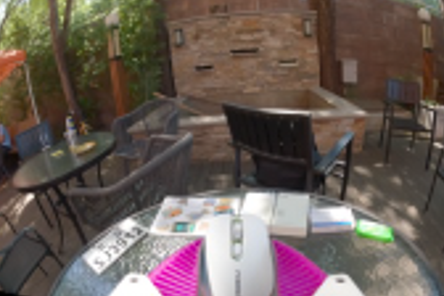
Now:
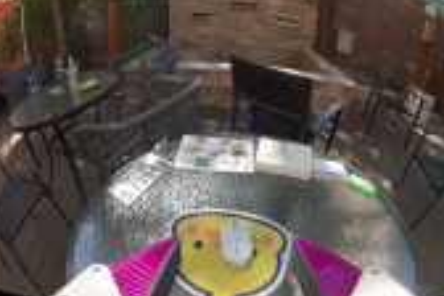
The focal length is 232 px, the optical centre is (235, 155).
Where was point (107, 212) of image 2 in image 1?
[79, 279]
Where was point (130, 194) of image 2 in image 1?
[102, 262]
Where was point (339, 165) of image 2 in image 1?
[346, 210]
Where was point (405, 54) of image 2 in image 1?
[411, 69]
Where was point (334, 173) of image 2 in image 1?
[337, 223]
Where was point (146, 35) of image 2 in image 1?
[152, 94]
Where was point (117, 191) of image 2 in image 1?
[91, 259]
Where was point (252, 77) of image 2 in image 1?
[248, 125]
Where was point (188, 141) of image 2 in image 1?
[170, 203]
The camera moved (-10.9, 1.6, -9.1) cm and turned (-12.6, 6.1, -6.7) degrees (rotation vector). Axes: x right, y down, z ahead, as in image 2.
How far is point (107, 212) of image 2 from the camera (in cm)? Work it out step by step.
Match in image 1: (79, 279)
Lens distortion: too large to triangulate
Depth by eye ≈ 44.6 cm
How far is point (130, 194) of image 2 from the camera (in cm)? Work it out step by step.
Match in image 1: (102, 262)
Lens distortion: too large to triangulate
Depth by eye ≈ 49.7 cm
